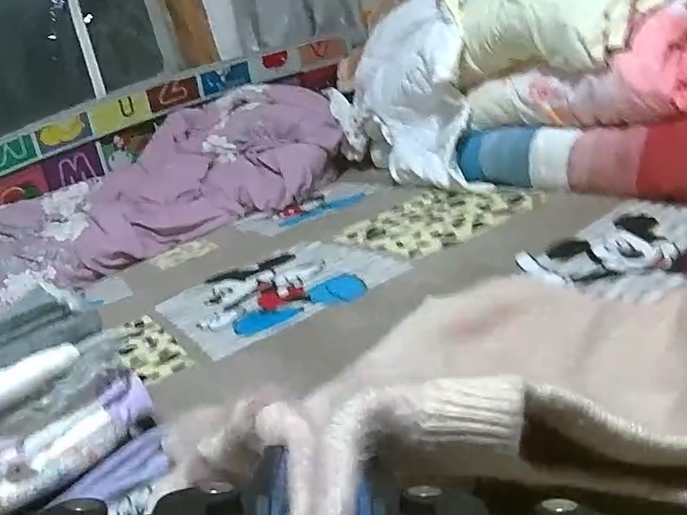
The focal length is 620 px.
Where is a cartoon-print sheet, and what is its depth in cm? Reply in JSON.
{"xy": [240, 306], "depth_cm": 89.0}
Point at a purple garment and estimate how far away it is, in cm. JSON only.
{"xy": [184, 187], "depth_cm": 150.6}
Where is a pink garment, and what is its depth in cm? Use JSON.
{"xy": [655, 78], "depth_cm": 71.0}
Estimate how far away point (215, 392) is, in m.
0.645
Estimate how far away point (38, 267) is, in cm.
132.0
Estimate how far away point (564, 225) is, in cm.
79.1
